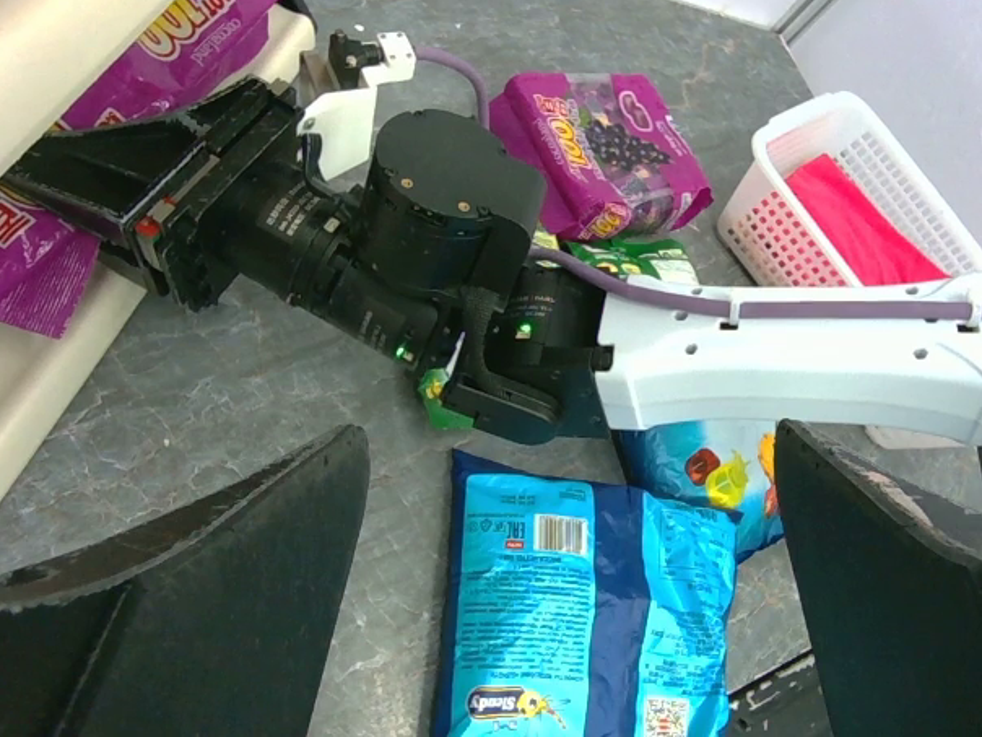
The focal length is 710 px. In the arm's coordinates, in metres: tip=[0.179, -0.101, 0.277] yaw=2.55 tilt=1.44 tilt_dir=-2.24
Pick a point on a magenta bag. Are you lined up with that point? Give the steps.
Magenta bag: at (7, 264)
Where the gripper would land, going straight down: (320, 612)
Error right in the image ≈ -0.157 m
Error up in the image ≈ 0.120 m
Image right, in the arm's axes = (cos(yaw), sin(yaw)) = (cos(2.55), sin(2.55)) = (-0.830, 0.558)
Image up, in the arm's axes = (-sin(yaw), cos(yaw)) = (-0.558, -0.830)
Move = error right · image right + error up · image up = -0.157 · (-0.830, 0.558) + 0.120 · (-0.558, -0.830) = (0.063, -0.187) m
New position = tip + move = (0.179, -0.101) + (0.063, -0.187) = (0.242, -0.288) m
Length of the move = √(0.063² + (-0.187)²) = 0.197 m
Lined up (within 0.02 m)? 0.197 ≥ 0.02, so no
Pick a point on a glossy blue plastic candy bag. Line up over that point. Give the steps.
Glossy blue plastic candy bag: at (592, 565)
Where the gripper would land, going straight down: (320, 612)
Error right in the image ≈ 0.145 m
Error up in the image ≈ 0.036 m
Image right, in the arm's axes = (cos(yaw), sin(yaw)) = (cos(2.55), sin(2.55)) = (-0.830, 0.558)
Image up, in the arm's axes = (-sin(yaw), cos(yaw)) = (-0.558, -0.830)
Move = error right · image right + error up · image up = 0.145 · (-0.830, 0.558) + 0.036 · (-0.558, -0.830) = (-0.140, 0.051) m
New position = tip + move = (0.179, -0.101) + (-0.140, 0.051) = (0.039, -0.050) m
Length of the move = √((-0.140)² + 0.051²) = 0.149 m
Lined up already (within 0.02 m)? 0.149 ≥ 0.02, so no
